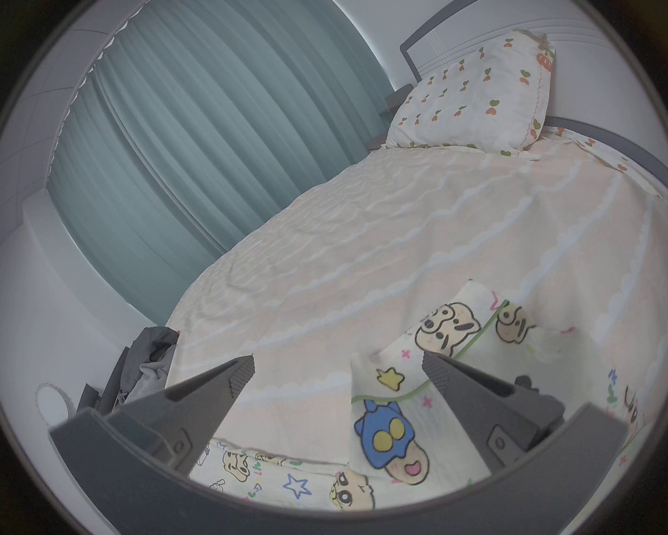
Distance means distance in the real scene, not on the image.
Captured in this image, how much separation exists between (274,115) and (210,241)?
3.293 feet

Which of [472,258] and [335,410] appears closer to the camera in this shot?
[335,410]

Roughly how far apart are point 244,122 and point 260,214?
64.1 cm

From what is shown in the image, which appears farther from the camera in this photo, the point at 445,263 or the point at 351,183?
the point at 351,183

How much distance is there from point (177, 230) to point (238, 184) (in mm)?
631

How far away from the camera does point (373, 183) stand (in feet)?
1.531

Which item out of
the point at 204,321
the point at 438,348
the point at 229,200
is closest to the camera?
the point at 438,348

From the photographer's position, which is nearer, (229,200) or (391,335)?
(391,335)

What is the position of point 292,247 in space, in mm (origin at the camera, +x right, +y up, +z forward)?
(-103, 51, 445)

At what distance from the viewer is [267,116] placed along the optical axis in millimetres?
881

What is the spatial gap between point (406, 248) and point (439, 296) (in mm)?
91

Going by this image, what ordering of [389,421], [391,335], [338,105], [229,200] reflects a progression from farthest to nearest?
[229,200]
[338,105]
[391,335]
[389,421]

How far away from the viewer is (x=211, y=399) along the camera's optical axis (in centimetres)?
5.2

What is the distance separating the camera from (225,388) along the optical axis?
0.205ft

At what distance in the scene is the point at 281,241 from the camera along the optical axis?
0.532 meters

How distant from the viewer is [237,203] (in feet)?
3.777

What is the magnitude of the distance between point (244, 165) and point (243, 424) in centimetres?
131.9

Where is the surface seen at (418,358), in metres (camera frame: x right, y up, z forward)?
(0.063, -0.068, 0.119)

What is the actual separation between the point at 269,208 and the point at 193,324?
94.7cm

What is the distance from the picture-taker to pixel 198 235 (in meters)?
1.177

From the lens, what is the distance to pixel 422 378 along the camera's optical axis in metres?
0.106

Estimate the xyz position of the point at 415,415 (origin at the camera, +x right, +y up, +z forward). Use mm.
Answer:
(50, -90, 87)

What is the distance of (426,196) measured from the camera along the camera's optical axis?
28.0 centimetres
